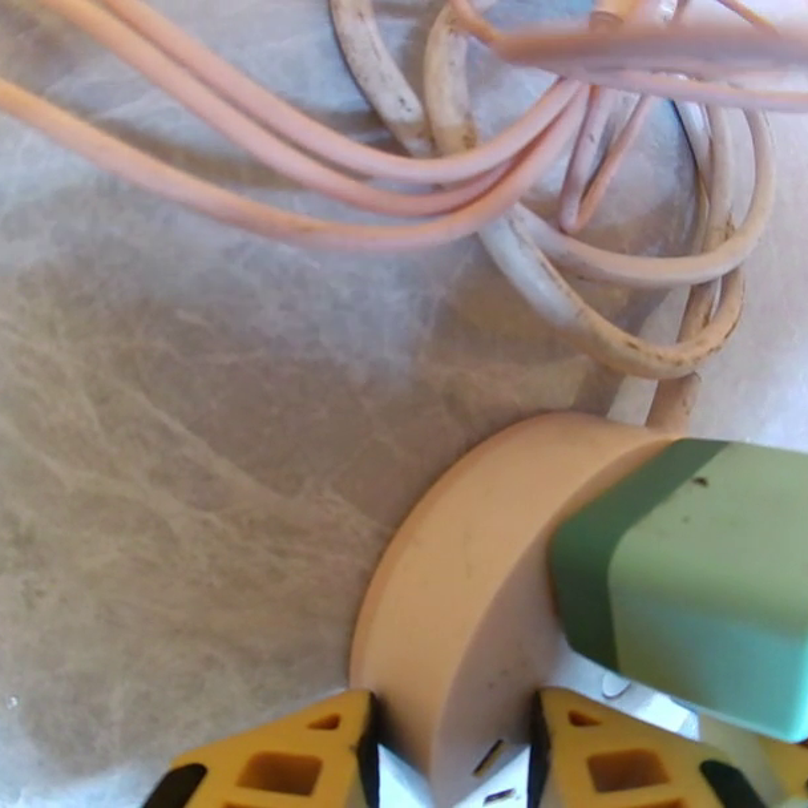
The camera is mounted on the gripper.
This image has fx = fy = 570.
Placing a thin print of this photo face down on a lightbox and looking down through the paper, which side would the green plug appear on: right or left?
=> left
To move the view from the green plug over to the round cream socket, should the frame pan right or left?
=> left
